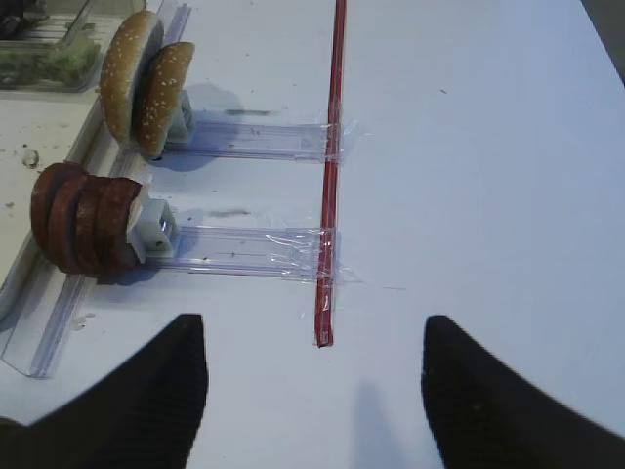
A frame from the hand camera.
Turn this picture upside down. Is the red strip then on the left or right of the patties?
left
If a line-scan sensor read this frame column by column starting from the left edge, which would it capture first, the patties or the red strip?
the patties
